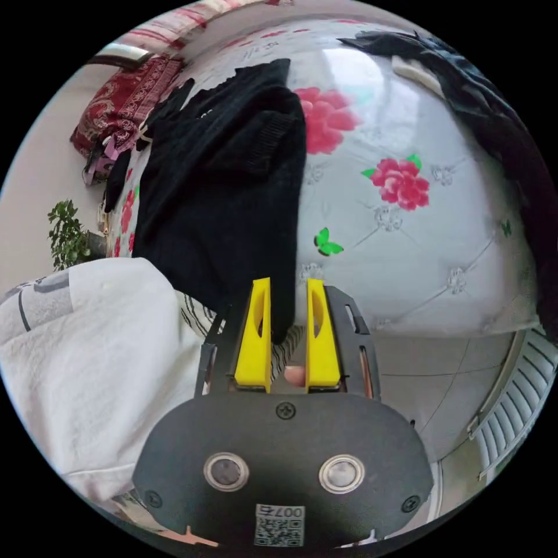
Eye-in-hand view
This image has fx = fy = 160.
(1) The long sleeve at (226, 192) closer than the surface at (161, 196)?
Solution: yes
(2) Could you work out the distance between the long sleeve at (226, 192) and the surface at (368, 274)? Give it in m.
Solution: 0.24 m
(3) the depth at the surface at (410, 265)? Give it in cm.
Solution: 15 cm
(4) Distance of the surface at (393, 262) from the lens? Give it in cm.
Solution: 16 cm
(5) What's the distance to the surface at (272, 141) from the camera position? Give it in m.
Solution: 0.19 m
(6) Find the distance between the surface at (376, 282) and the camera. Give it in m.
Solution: 0.17 m
